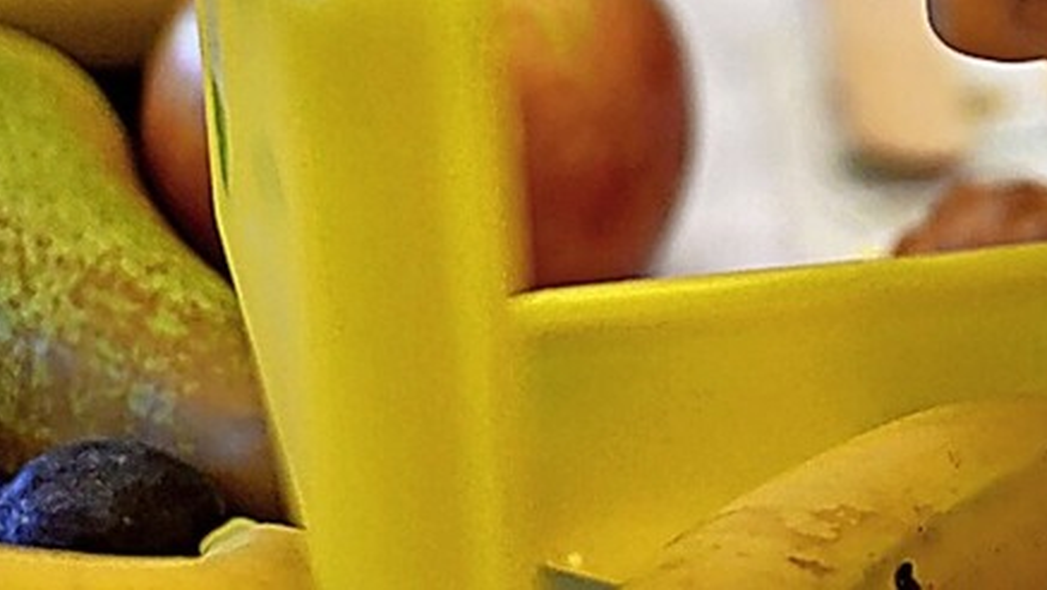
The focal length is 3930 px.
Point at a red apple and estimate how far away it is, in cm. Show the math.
Location: (559, 99)
Endpoints: (142, 128), (688, 94)
Size in the image = √((688 - 142)² + (128 - 94)²) = 547 px
Real size ≈ 7.9 cm
Depth = focal length · real size / size in the image = 3930 · 7.9 / 547 = 56.8 cm
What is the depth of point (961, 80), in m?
0.641
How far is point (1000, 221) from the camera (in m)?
0.532
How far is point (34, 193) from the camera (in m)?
0.512
